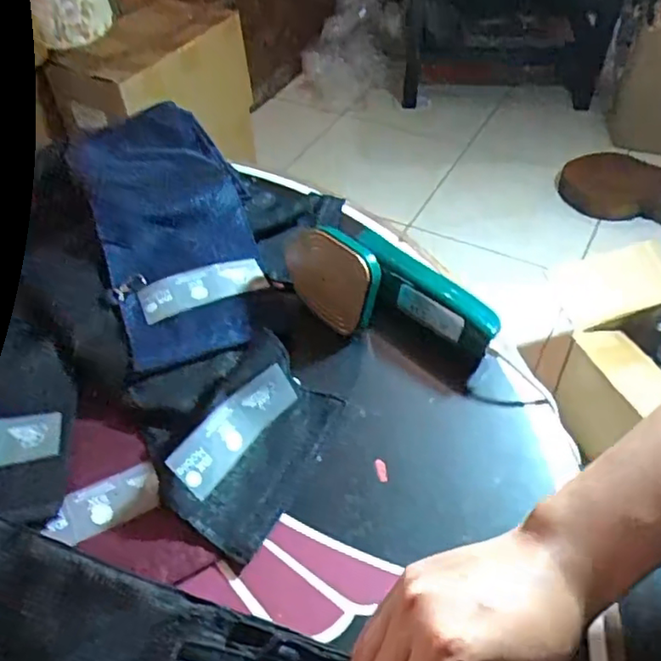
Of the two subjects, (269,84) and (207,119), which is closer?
(207,119)

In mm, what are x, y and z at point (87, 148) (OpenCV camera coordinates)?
(-246, -185, 631)

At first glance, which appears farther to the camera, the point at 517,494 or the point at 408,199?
the point at 408,199

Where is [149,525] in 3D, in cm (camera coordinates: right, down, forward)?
(-12.6, 13.6, 43.5)

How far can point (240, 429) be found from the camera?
18.40 inches

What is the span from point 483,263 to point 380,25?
1.088 m

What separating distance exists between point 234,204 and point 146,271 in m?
0.111

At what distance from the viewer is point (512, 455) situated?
46.9cm

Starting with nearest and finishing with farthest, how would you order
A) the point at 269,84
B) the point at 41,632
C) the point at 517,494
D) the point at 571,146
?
1. the point at 41,632
2. the point at 517,494
3. the point at 571,146
4. the point at 269,84

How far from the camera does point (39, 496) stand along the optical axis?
44.8 cm

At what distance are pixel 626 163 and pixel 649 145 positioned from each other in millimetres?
94

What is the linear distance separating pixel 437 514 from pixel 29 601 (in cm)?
27.3

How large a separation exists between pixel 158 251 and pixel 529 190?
1.226m

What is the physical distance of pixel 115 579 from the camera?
407 mm

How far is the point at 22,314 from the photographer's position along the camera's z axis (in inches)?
20.91

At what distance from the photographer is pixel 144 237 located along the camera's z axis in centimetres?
57.2

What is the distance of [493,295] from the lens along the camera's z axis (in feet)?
4.649

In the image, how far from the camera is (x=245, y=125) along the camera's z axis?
70.61 inches

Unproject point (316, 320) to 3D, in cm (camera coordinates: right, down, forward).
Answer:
(-1.2, -0.9, 55.4)

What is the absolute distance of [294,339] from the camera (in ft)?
1.759

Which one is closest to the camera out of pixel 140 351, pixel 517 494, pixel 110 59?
pixel 517 494

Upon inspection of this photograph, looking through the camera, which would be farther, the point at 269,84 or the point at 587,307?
the point at 269,84

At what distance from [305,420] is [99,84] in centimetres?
101.5
